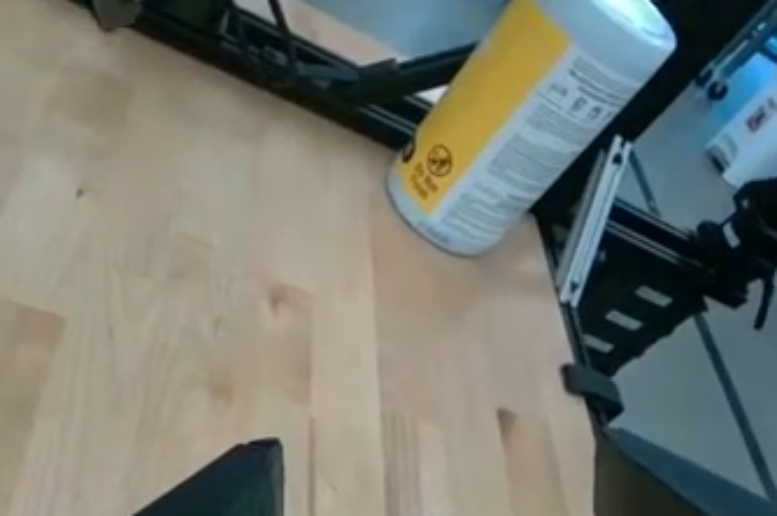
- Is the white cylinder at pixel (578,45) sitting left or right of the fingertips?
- My answer: right.
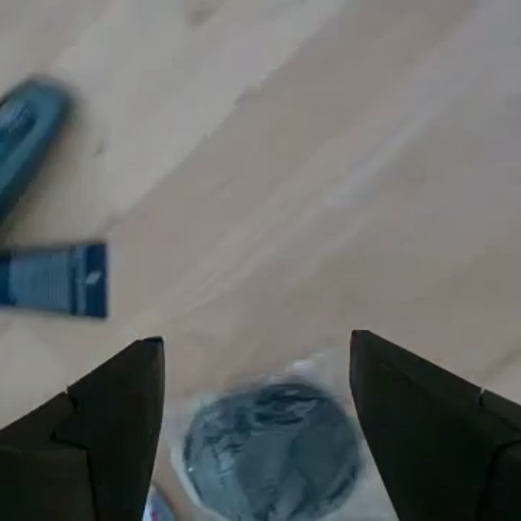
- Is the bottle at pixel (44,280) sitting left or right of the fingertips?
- My answer: left.
